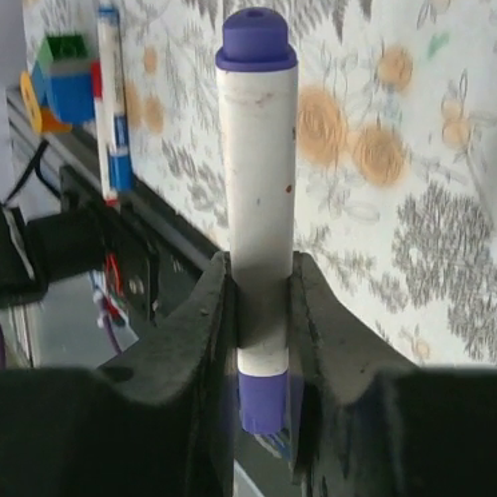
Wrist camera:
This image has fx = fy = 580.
Question: From this photo, how wide is the blue cap near <255, 51> in cm? Digits only.
Answer: 1.0

Question: Estimate the camera's range to the blue cap near <255, 51>. (Unit: cm) Digits only.
Answer: 9.0

